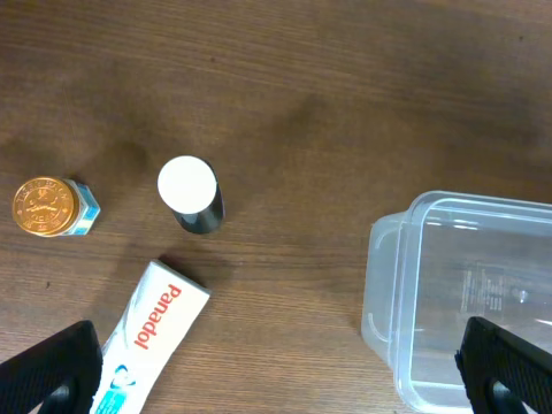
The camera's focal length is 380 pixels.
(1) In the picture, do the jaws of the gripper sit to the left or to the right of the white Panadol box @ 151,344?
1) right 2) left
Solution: 1
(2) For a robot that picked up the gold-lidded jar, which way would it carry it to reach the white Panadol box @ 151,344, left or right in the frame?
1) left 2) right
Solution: 2
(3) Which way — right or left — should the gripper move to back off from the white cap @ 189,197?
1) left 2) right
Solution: 2
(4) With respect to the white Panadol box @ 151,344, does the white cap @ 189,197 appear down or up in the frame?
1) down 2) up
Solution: 2
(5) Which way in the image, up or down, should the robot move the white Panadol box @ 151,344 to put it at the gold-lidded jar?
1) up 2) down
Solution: 1
